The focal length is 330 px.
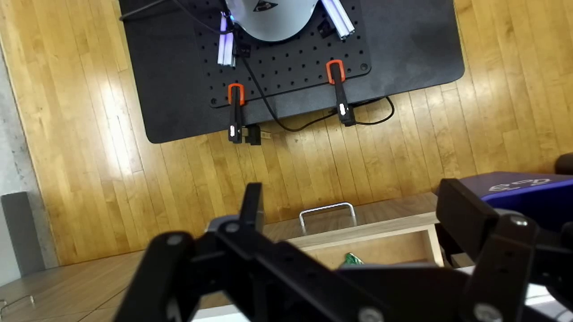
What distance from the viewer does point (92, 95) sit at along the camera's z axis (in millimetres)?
1359

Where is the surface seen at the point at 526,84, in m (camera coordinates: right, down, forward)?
(0.884, -0.285, 1.223)

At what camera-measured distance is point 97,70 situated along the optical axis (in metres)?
1.347

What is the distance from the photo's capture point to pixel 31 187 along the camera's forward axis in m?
1.449

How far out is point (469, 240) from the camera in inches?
5.25

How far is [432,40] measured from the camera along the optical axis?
53.3 cm

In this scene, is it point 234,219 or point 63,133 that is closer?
point 234,219

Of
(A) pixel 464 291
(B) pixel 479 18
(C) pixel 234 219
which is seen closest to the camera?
(A) pixel 464 291

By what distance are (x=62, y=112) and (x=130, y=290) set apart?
1.610 metres

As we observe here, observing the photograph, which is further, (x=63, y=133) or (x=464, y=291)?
(x=63, y=133)

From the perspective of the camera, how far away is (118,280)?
3.124 ft

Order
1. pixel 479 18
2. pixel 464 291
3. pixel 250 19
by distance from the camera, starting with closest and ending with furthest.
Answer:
1. pixel 464 291
2. pixel 250 19
3. pixel 479 18

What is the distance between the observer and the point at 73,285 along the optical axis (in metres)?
1.033

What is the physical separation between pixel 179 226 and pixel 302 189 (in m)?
0.530

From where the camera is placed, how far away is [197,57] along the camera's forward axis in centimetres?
59.9

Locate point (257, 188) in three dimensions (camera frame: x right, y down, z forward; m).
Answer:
(-0.014, 0.013, 0.151)

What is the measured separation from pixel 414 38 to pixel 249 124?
314mm

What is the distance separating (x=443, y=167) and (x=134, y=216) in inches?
49.98

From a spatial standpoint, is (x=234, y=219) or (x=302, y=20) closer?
(x=234, y=219)

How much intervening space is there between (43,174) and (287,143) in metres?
1.078

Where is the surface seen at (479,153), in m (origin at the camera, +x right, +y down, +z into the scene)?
(0.730, -0.030, 1.259)

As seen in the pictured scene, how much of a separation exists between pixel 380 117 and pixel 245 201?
1.223 m

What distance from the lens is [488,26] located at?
1.230 meters
